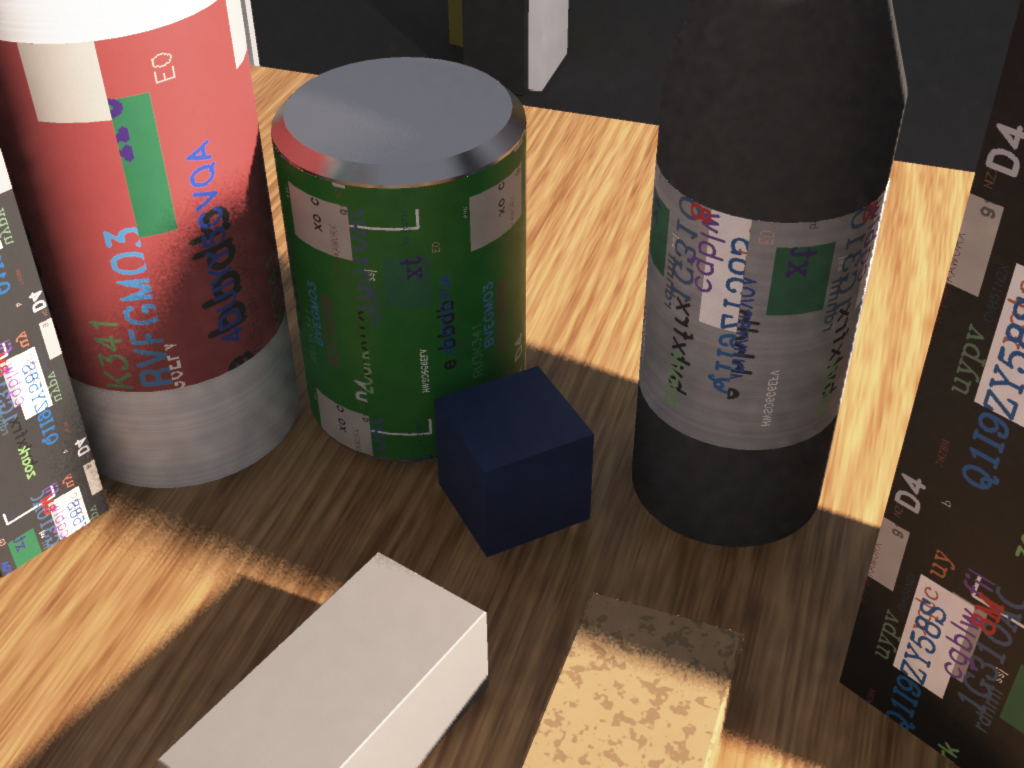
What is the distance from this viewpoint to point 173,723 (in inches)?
12.93

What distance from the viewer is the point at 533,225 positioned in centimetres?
51.4

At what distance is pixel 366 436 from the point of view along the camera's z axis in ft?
1.297

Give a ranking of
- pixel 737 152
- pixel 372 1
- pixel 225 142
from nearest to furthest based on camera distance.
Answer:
pixel 737 152, pixel 225 142, pixel 372 1

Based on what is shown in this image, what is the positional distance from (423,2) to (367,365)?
6.620 ft

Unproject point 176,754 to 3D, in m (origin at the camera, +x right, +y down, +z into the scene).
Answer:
(-0.077, 0.085, 0.285)

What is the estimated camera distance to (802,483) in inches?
14.41

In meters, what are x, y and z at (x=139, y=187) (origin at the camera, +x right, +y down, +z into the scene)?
(-0.098, -0.052, 0.328)

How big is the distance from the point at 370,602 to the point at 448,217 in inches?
4.20

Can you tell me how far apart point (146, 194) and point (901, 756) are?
0.245 m

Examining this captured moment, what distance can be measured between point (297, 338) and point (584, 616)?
0.178 m

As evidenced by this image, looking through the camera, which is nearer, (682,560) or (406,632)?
(406,632)

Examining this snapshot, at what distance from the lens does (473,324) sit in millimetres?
372

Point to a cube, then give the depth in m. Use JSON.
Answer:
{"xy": [514, 459], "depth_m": 0.354}

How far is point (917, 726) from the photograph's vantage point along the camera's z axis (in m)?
0.321

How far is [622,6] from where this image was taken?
225.0 centimetres

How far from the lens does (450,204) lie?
1.121 feet
